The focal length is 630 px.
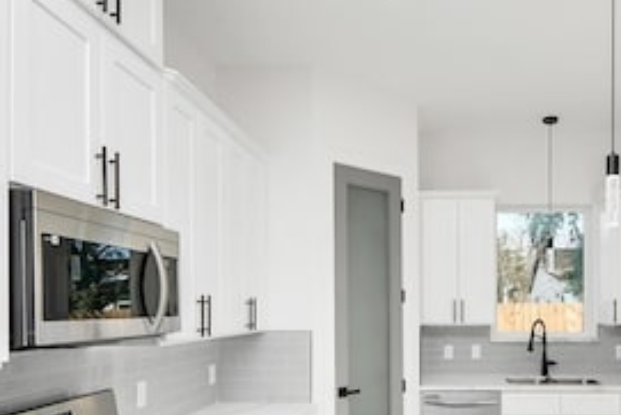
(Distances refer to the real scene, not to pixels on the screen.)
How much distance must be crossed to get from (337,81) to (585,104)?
6.04 ft

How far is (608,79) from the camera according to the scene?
13.0ft

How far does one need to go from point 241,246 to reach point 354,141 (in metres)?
1.17

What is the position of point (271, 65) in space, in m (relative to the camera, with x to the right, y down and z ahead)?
(-0.19, -0.83, 4.11)

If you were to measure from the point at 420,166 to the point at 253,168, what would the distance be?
6.83ft

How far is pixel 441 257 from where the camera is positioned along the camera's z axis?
4843mm

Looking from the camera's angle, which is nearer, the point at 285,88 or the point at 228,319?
the point at 228,319

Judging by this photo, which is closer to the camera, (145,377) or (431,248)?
(145,377)

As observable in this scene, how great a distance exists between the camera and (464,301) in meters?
4.78

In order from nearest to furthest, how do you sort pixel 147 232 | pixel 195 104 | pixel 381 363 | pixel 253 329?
pixel 147 232, pixel 195 104, pixel 253 329, pixel 381 363

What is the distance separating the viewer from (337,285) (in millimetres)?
3922

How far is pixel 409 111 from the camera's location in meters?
4.56

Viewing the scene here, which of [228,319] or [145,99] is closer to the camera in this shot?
[145,99]

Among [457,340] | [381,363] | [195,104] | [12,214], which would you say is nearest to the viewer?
[12,214]

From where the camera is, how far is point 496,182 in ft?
17.0

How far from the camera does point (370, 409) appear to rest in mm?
4028

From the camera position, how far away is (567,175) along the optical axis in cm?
507

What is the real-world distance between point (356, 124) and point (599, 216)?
219 cm

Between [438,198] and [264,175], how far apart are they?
1.59 meters

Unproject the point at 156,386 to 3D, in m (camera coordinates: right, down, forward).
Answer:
(-0.70, 0.85, 3.07)

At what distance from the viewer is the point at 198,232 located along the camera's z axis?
2.86 metres

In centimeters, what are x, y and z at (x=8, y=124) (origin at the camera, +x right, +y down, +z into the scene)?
(-68, -17, 168)

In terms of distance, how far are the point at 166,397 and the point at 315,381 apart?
0.94 meters
